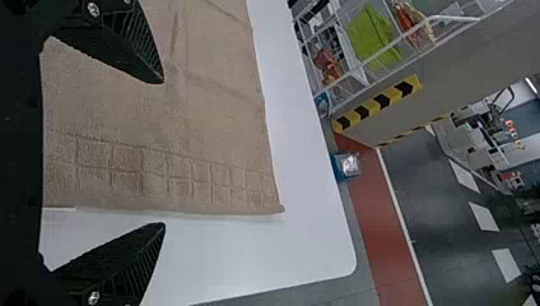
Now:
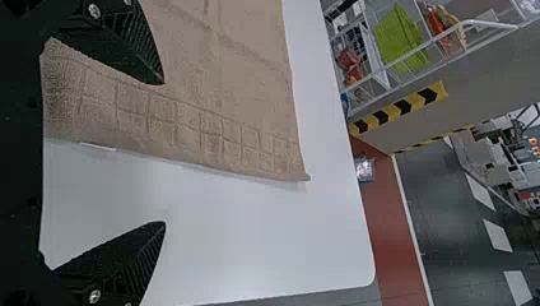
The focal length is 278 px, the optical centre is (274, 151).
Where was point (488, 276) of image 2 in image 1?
[477, 256]
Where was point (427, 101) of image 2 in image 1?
[404, 94]
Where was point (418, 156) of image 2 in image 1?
[401, 147]
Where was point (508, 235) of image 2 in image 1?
[494, 215]
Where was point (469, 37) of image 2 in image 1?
[436, 31]
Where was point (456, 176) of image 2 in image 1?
[440, 163]
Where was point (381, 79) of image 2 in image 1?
[359, 76]
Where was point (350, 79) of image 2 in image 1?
[329, 78]
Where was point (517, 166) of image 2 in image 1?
[497, 148]
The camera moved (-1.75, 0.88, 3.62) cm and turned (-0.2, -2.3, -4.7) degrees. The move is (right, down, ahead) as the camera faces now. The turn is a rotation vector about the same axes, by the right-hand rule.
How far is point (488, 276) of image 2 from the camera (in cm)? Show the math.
Same point in image 1: (477, 256)
Lens distortion: small
Without the rotation = (477, 256) rotated by (0.2, 2.3, 4.7) degrees = (485, 275)
Parallax in x = 485 - 488 = -3 px, too small to triangulate
Estimated depth ~ 404.4 cm
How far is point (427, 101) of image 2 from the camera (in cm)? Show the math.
Same point in image 1: (404, 94)
Lens distortion: small
Without the rotation = (404, 94) rotated by (0.2, 2.3, 4.7) degrees = (422, 103)
Parallax in x = 422 - 427 = -5 px, too small to triangulate
Estimated depth ~ 207.1 cm
